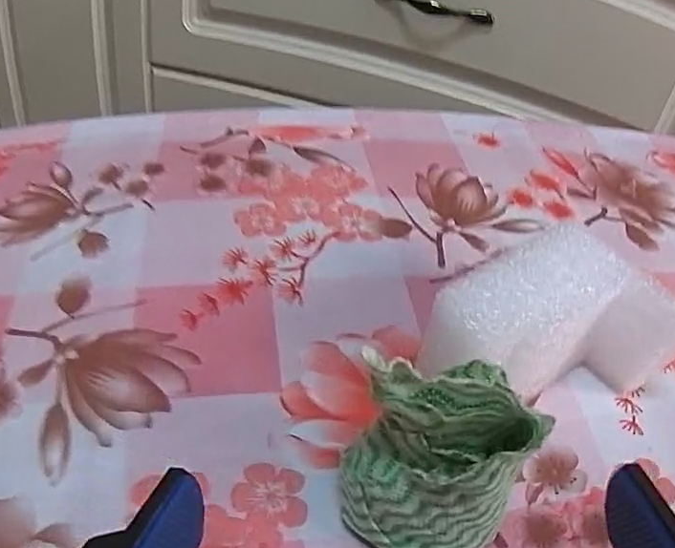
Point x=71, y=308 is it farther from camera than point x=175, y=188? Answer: No.
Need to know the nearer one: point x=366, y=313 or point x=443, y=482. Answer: Point x=443, y=482.
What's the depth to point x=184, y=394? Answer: Approx. 20.4 cm.
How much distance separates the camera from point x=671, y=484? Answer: Approx. 19.0 cm.
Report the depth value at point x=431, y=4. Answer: Approx. 56.0 cm.
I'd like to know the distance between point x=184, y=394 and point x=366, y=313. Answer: Approx. 8.1 cm.
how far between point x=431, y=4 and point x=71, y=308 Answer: Approx. 48.8 cm.
